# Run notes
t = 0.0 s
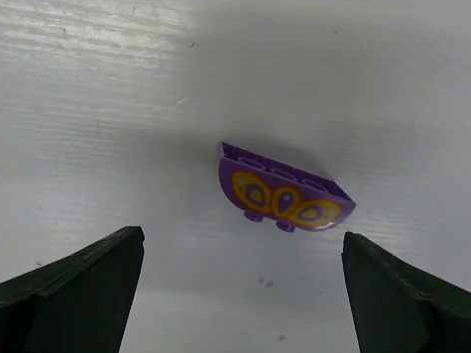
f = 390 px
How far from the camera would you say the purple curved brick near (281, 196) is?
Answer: 0.164m
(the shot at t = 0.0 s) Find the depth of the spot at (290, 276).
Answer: 0.212m
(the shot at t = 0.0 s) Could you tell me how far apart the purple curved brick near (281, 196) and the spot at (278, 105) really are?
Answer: 0.047m
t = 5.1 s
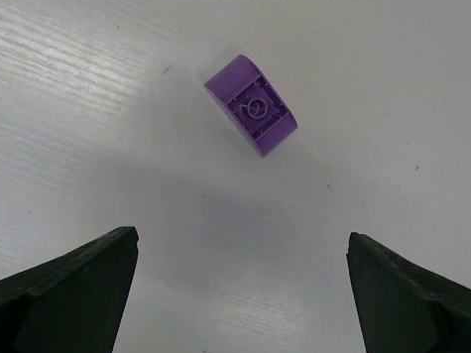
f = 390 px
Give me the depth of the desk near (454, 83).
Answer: 0.299m
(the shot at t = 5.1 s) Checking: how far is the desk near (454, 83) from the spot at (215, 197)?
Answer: 0.208m
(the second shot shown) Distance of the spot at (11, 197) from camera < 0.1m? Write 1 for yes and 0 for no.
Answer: 0
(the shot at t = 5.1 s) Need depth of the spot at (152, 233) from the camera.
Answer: 0.273m
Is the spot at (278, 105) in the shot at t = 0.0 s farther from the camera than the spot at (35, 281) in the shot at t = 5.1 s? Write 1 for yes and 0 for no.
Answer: 1
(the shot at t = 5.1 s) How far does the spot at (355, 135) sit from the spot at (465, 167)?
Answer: 0.108m
